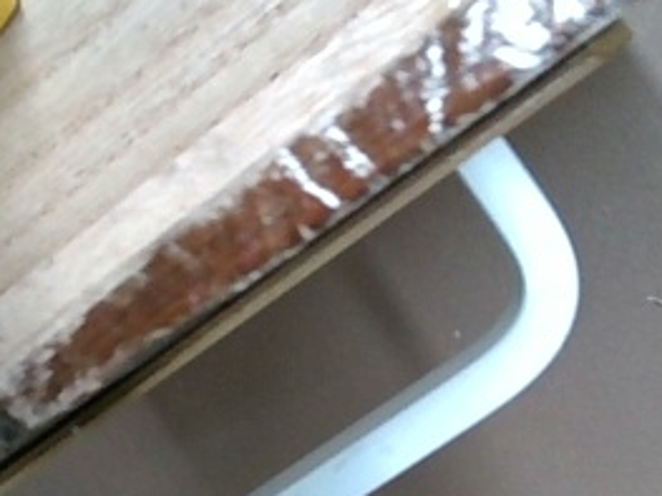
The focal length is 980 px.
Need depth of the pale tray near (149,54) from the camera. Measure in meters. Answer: Roughly 0.170 meters.
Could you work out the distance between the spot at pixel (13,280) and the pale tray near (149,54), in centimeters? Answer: Best guess: 4.7 centimeters.
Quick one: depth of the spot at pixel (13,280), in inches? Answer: Somewhere near 6.8 inches.
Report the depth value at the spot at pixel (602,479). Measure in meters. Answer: Depth: 0.284 meters.
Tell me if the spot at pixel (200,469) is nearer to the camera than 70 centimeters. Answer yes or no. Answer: Yes.
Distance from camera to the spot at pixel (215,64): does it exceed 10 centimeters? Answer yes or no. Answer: Yes.
